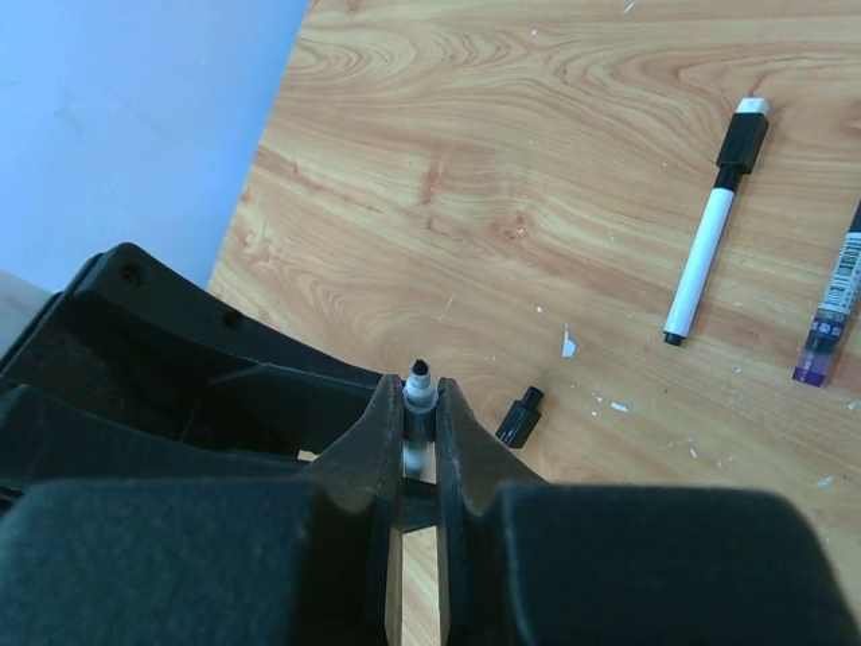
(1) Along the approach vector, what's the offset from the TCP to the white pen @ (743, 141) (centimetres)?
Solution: 11.9 centimetres
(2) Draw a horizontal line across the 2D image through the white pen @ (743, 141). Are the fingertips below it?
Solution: yes
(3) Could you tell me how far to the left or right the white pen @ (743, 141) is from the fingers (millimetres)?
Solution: right by 141 millimetres
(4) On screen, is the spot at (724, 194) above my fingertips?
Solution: yes
